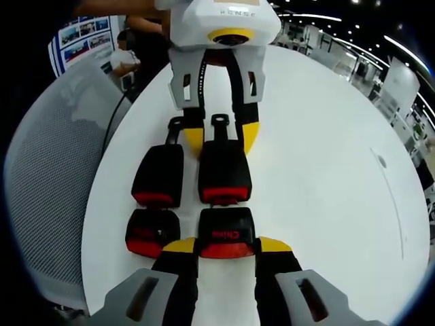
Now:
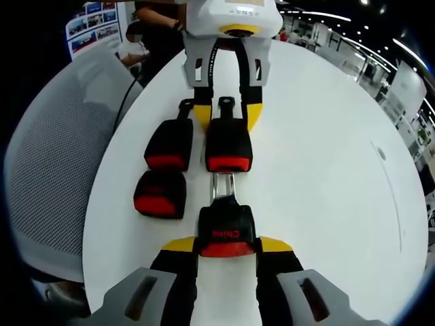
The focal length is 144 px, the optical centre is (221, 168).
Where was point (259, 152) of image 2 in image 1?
[257, 179]
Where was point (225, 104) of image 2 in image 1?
[218, 122]
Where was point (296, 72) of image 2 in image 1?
[291, 79]
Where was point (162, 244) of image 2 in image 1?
hidden
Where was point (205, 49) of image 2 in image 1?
[193, 64]
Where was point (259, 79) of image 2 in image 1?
[253, 94]
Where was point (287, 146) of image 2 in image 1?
[288, 168]
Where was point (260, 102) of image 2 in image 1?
[256, 120]
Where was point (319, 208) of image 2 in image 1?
[322, 234]
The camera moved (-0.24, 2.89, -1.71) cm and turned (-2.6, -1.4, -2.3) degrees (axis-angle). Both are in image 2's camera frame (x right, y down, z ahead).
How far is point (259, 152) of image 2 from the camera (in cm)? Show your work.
Same point in image 1: (257, 179)
Lens distortion: small
With the camera's turn undone = (257, 179) rotated by (2.6, 1.4, 2.3) degrees = (260, 174)
Disparity in y = 174 - 152 = 22 px
Pixels from centre = 174 - 168 = 6 px
Depth = (focal length × move down - pixels from centre × move ahead) / disparity = (144 × 2.89 - 6 × (-1.71)) / 22 = (416.16 - (-10.26)) / 22 = 426.42 / 22 = 19.4 cm
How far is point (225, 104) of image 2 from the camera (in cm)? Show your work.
Same point in image 1: (218, 122)
Lens distortion: too large to triangulate
Depth ≈ 23.5 cm
